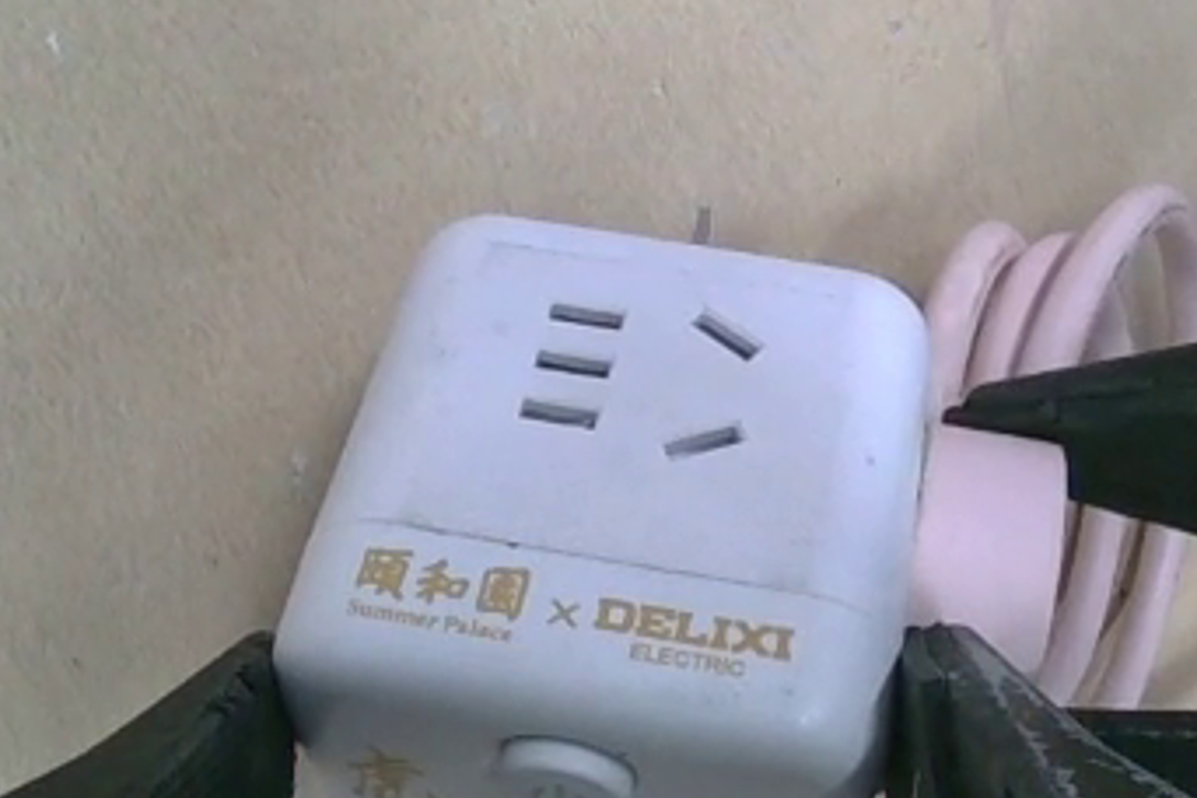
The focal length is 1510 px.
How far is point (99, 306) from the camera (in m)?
0.18
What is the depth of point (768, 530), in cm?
13.9
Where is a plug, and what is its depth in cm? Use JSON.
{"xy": [589, 628], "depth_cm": 13.2}
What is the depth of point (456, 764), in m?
0.14
